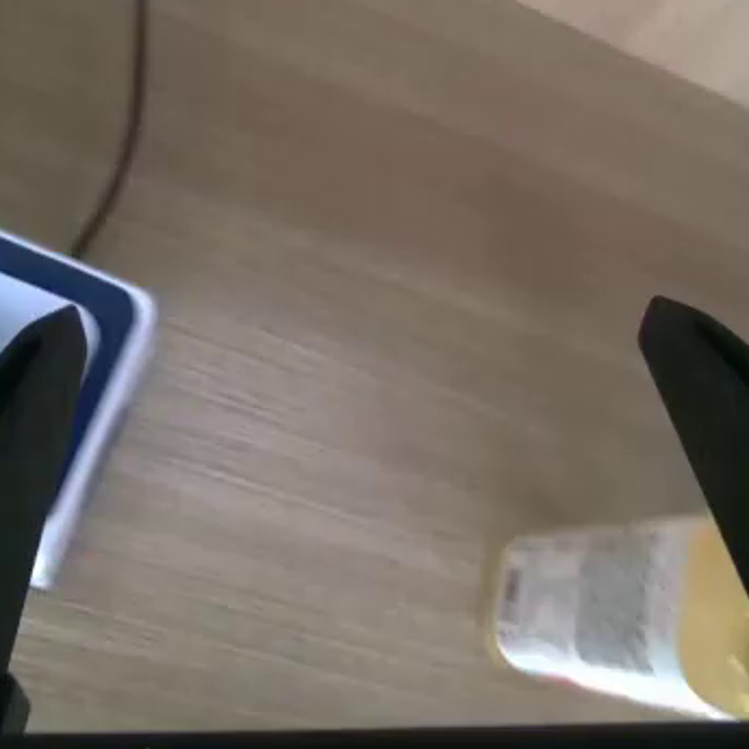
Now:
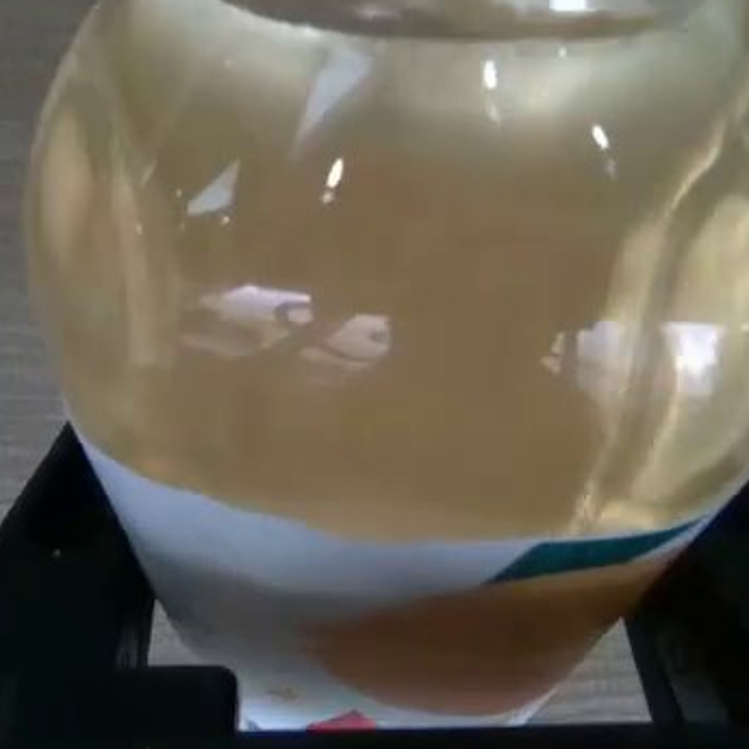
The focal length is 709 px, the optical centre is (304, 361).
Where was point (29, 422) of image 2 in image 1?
[348, 439]
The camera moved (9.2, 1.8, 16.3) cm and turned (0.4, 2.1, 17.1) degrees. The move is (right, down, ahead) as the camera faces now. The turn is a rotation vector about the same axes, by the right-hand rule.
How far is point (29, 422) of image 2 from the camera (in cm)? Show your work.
In image 1: (348, 439)
Lens distortion: small
Without the rotation = (348, 439) rotated by (-0.4, -2.1, -17.1) degrees = (344, 431)
Parallax in x = 344 - 29 = 315 px
Pixels from centre = 344 - 304 = 40 px
Depth = (focal length * move right - pixels from centre * move ahead) / parallax = (709 * 9.2 - 40 * 16.3) / 315 = (6522.8 - 652) / 315 = 5870.8 / 315 = 18.6 cm
